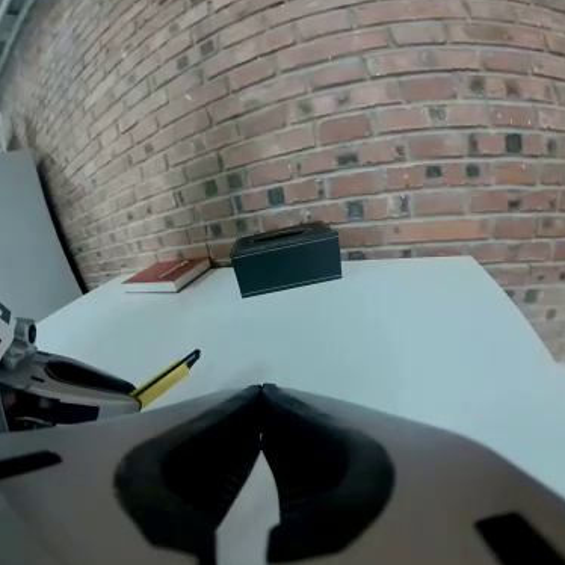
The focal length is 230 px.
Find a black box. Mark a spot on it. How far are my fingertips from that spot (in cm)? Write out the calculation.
Where the fingertips would meet: at (251, 378), depth ≈ 10.7 cm
Black box: at (287, 256), depth ≈ 40.6 cm
Ahead = object depth - fingertip depth = 40.6 - 10.7 = 29.9 cm
Right of the fingertips ≈ 4.6 cm
Down from the fingertips ≈ -8.0 cm
Straight-line distance = √(ahead² + right² + down²) = √(29.9² + 4.6² + (-8.0)²) = 31.3 cm
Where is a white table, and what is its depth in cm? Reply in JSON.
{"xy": [432, 321], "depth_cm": 25.7}
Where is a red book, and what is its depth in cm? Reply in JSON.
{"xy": [166, 274], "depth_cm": 60.5}
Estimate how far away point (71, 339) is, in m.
0.443
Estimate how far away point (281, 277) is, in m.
0.424
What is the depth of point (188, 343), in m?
0.346
